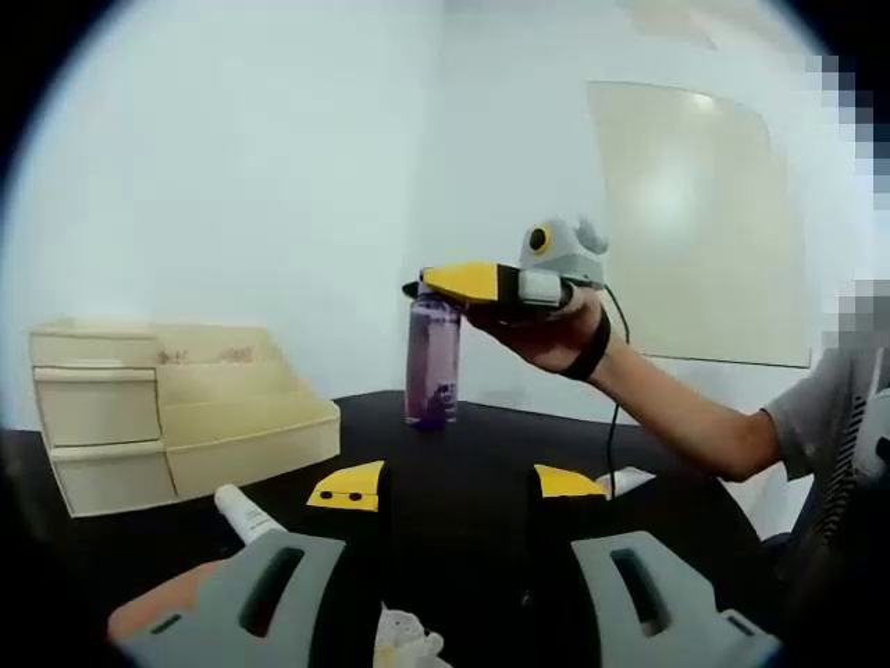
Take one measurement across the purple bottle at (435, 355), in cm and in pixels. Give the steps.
Physical span ≈ 3.3 cm
Opposite edges: (408, 354), (458, 357)
Apparent span = √((458 - 408)² + (357 - 354)²) = 50 px
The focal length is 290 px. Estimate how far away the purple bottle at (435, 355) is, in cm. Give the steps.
Distance = focal length · physical span / apparent span = 290 · 3.3 / 50 = 19.1 cm
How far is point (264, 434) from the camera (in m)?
0.235
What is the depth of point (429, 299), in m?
0.191
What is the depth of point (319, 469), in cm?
28.1
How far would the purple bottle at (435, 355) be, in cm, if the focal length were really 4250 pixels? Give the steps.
Distance = focal length · physical span / apparent span = 4250 · 3.3 / 50 = 280.5 cm
